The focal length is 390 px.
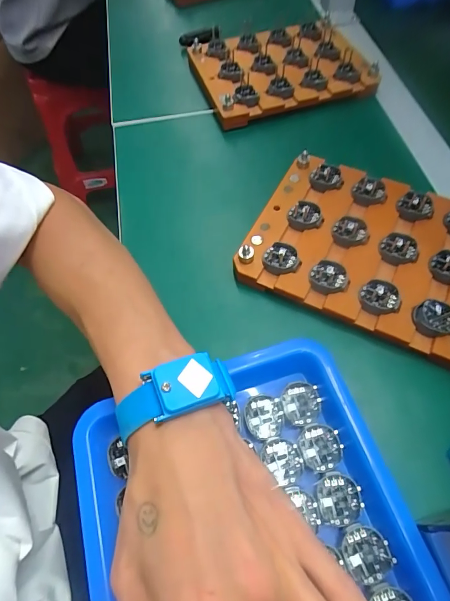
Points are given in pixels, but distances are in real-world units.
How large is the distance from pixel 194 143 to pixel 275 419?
304mm

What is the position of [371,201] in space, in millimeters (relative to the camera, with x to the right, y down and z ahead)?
(129, -87, 342)

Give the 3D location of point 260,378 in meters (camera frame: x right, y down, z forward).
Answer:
(0.024, 0.053, 0.266)

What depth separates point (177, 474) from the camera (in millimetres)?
177

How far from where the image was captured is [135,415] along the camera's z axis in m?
0.20

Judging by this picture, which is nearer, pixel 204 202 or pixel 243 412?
pixel 243 412

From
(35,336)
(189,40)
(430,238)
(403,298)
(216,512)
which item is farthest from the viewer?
(35,336)

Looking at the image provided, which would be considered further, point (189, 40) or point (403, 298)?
point (189, 40)

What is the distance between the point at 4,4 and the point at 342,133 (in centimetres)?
104.8

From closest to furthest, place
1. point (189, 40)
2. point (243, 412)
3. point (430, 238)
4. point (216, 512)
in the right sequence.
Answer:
point (216, 512)
point (243, 412)
point (430, 238)
point (189, 40)

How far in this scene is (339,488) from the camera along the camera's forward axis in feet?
0.76

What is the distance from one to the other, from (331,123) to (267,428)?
0.34 m

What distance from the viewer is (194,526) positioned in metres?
0.17

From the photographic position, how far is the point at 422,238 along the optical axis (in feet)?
1.05

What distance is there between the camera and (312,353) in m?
0.26

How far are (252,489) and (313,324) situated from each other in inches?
5.80

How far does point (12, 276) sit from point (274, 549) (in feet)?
4.05

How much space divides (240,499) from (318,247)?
0.688 feet

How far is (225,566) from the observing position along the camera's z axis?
15.7 cm

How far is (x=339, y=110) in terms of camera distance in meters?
0.44

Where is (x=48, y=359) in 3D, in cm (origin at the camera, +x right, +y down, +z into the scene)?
(-54.1, 18.2, 119.5)

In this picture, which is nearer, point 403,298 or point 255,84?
point 403,298

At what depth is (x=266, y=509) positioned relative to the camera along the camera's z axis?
0.18 meters
